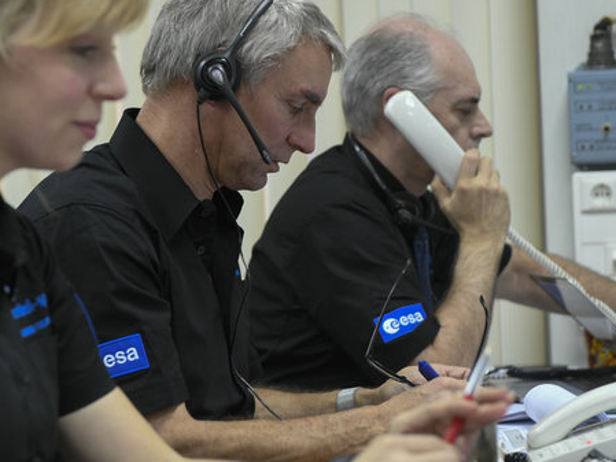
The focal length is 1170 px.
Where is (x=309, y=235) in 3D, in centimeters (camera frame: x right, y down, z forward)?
(0, 1, 216)

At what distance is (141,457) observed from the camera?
1255mm

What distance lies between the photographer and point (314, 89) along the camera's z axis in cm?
189

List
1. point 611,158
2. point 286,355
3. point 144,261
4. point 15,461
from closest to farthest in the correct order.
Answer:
1. point 15,461
2. point 144,261
3. point 286,355
4. point 611,158

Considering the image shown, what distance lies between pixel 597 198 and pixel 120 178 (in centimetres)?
142

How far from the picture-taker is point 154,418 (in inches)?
58.8

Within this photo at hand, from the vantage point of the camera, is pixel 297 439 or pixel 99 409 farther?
pixel 297 439

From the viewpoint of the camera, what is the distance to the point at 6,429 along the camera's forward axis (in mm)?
1054

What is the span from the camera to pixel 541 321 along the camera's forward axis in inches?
114

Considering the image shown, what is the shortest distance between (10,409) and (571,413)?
31.8 inches

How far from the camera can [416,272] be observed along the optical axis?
7.51ft

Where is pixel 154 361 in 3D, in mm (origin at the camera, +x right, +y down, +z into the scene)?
(-196, 167, 1487)

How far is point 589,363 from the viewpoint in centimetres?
268

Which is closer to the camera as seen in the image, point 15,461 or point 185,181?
point 15,461

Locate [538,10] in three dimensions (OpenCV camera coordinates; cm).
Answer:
(55, -53, 281)

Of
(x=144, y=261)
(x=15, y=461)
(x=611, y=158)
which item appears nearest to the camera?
(x=15, y=461)

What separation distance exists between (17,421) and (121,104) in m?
1.93

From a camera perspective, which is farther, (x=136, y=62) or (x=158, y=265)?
(x=136, y=62)

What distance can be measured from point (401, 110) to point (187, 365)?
32.9 inches

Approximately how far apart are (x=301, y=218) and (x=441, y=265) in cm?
45

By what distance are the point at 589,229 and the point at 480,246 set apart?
0.54m

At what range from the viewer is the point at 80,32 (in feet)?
3.45

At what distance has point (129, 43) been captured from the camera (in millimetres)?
2891
